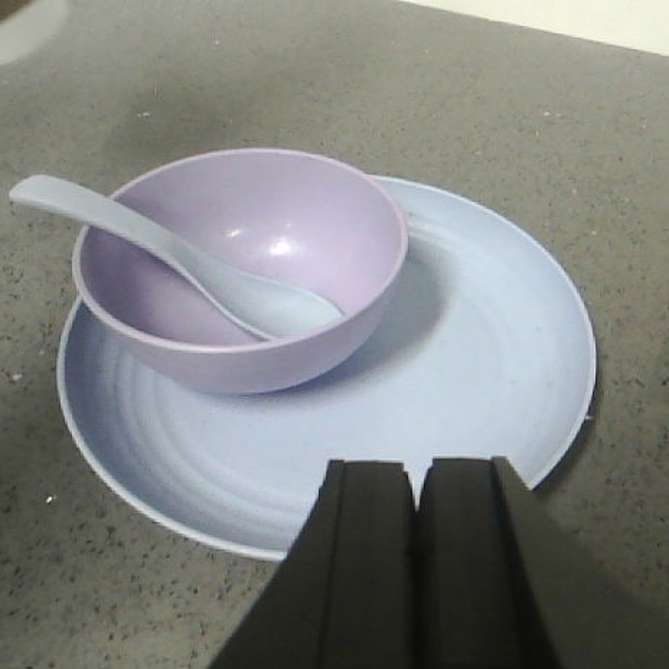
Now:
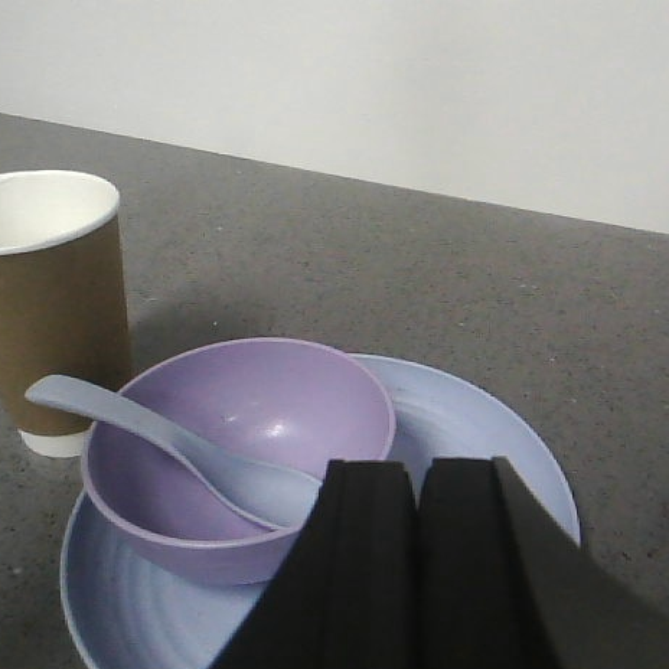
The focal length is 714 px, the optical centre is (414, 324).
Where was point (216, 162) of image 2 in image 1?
out of view
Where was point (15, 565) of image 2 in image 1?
[13, 372]
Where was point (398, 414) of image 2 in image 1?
[411, 240]
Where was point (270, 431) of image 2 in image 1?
[273, 248]
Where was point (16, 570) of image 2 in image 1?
[15, 376]
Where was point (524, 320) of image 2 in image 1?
[545, 150]
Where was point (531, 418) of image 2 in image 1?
[548, 249]
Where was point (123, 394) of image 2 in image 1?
[115, 199]
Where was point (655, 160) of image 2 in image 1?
out of view
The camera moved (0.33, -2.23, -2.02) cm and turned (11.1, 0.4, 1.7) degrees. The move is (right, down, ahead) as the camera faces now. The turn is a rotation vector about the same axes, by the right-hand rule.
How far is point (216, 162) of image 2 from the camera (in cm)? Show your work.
In image 1: out of view, so can't triangulate
Estimated depth ≈ 74.8 cm
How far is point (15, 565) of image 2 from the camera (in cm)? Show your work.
In image 1: (13, 372)
Lens distortion: small
Corrected for the turn = (13, 372) rotated by (-11.1, -0.4, -1.7) degrees = (-4, 528)
Disparity in y = 528 − 565 = -37 px
Pixels from centre = 528 − 324 = 204 px
Depth = (focal length × move down − pixels from centre × move ahead) / disparity = (714 × (-2.23) − 204 × (-2.02)) / (-37) = (-1592.22 − (-412.08)) / (-37) = -1180.14 / (-37) = 31.9 cm
